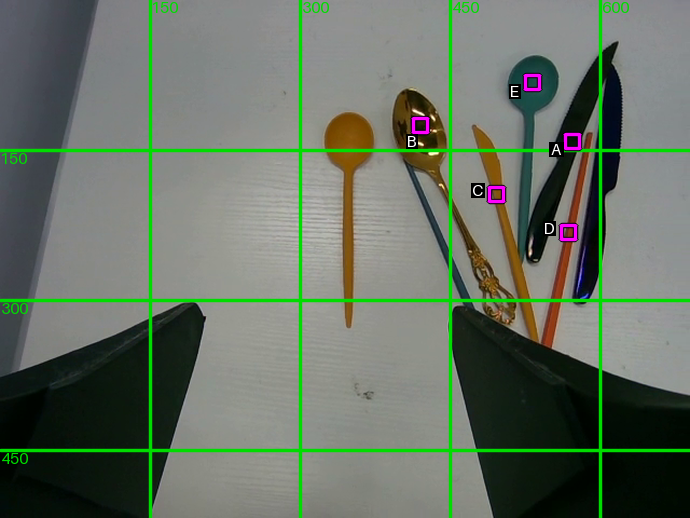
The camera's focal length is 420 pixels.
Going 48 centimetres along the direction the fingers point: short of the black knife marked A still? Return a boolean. False
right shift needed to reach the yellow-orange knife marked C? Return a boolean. True
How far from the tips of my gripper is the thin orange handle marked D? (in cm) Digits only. 26.9
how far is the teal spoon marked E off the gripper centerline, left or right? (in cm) right 16.5
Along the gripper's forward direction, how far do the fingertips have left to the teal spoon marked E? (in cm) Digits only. 26.0
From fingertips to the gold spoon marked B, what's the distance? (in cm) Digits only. 23.8
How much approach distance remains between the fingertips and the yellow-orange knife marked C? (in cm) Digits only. 18.4
